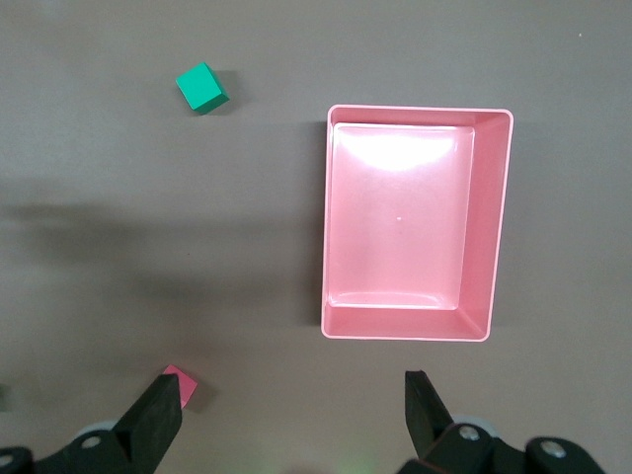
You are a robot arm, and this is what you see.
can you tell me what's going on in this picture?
a gripper's black fingers are over a plain grey surface with an empty pink bin, a green cube and a partly hidden pink block on it.
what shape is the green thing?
a cube
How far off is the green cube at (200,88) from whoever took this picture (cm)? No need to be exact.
Roughly 54 centimeters.
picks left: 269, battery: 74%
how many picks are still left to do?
269 picks
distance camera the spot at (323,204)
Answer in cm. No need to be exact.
Looks like 61 centimeters.
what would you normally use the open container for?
it's normally used for holding or storing small things.
